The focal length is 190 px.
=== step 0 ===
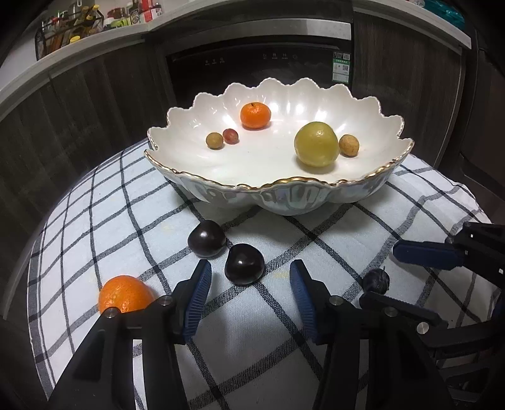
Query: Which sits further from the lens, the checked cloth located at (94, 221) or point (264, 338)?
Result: The checked cloth located at (94, 221)
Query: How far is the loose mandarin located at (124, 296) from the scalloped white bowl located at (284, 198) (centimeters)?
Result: 11.6 centimeters
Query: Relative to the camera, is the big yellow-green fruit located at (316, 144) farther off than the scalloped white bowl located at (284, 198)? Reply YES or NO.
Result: YES
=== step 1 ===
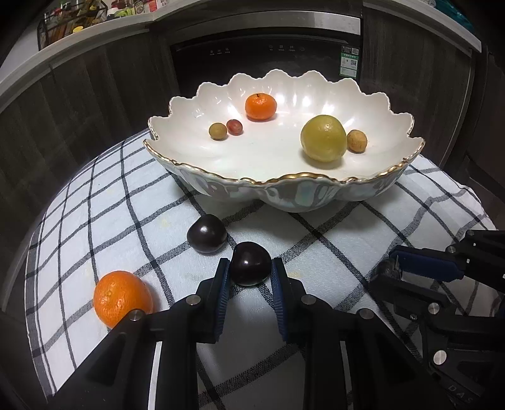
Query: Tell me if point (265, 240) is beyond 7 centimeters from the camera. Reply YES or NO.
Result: YES
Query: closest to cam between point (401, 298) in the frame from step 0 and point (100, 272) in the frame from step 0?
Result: Point (401, 298) in the frame from step 0
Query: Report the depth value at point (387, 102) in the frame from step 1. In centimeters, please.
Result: 16.4 centimeters
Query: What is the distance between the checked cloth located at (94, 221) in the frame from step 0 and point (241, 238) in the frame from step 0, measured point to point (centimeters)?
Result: 19.3 centimeters
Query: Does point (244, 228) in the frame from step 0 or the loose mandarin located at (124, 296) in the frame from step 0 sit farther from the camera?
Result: Point (244, 228) in the frame from step 0
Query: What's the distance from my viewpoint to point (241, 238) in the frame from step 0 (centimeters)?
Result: 15.7 centimeters
